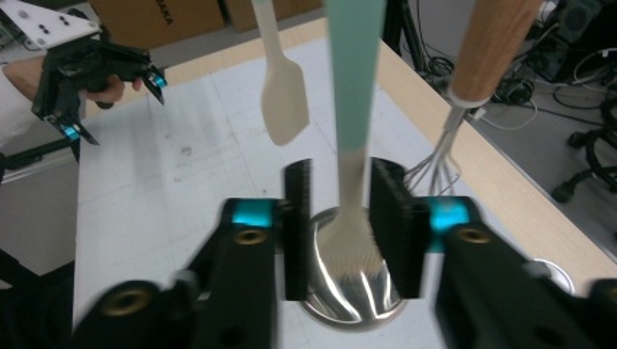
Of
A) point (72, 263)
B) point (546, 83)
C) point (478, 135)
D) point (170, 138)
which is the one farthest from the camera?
point (546, 83)

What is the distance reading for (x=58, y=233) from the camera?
45.97 inches

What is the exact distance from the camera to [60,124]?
1.198ft

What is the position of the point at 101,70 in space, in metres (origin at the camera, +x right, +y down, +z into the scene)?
(-0.267, -0.133, 0.404)

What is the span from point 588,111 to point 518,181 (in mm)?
1223

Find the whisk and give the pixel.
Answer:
(444, 165)

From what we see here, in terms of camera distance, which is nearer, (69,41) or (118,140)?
(69,41)

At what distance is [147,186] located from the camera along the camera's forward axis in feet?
1.517

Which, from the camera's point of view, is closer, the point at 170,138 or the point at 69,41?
the point at 69,41

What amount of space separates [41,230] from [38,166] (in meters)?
0.354

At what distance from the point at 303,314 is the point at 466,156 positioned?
30.5 cm

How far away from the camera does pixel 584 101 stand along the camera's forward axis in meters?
1.297

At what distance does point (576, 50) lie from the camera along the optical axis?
1223mm

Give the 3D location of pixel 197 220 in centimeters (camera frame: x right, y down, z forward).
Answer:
(-14.8, 6.2, 42.1)

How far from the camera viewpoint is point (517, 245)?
14.16 inches

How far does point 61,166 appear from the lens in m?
1.357

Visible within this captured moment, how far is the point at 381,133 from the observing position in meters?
0.477

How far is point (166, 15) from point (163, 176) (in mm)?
1619
